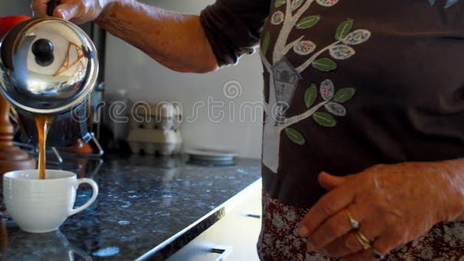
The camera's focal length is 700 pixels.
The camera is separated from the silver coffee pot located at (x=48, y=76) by 801 millimetres.
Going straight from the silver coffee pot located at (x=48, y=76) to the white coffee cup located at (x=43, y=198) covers 138 millimetres.
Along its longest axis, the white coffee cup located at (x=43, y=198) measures 106 millimetres.
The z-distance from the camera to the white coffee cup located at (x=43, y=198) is 782 millimetres.
